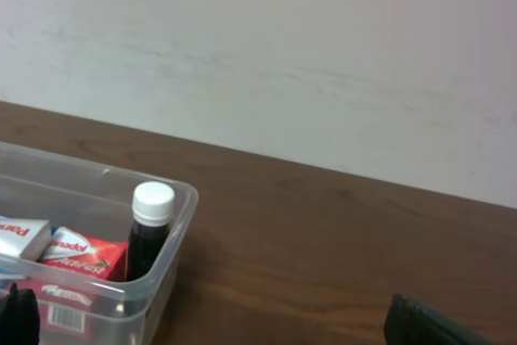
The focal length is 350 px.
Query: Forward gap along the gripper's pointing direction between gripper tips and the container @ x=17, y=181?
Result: 0.240 metres
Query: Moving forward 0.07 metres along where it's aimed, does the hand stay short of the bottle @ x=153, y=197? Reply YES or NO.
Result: YES
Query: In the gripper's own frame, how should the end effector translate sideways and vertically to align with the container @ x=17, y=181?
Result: 0.190 metres to the left, 0.061 metres down
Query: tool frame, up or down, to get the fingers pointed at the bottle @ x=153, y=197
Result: Down
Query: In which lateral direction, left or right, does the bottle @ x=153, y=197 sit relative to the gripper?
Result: Left
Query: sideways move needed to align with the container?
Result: 0.190 metres to the left
